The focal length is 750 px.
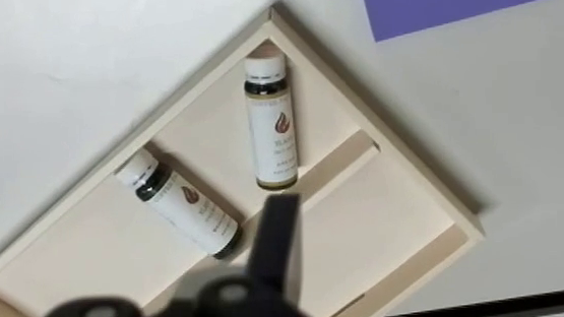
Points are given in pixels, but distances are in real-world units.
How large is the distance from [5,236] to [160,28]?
15.9 centimetres

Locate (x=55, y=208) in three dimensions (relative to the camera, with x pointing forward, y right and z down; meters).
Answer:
(0.426, -0.123, 0.027)

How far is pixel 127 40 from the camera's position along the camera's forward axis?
0.403m

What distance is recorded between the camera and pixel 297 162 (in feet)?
1.389

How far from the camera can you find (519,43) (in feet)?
1.317

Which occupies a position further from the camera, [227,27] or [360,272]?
[360,272]

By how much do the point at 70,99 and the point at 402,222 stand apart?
20.1cm

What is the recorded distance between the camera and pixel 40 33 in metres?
0.402

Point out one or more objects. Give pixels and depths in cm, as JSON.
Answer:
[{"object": "cap", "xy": [264, 68], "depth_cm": 38.5}]

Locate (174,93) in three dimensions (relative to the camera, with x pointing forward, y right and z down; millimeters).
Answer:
(417, -58, -36)

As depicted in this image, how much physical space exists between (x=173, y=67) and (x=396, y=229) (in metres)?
0.161

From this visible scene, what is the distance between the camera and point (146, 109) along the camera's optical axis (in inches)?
16.60

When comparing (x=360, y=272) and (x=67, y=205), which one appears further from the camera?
(x=360, y=272)

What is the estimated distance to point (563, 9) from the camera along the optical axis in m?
0.392

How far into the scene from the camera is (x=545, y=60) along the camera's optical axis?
1.330 ft

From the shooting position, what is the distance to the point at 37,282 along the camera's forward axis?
1.545 feet

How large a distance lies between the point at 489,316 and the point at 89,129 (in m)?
0.281

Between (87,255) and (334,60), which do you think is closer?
(334,60)
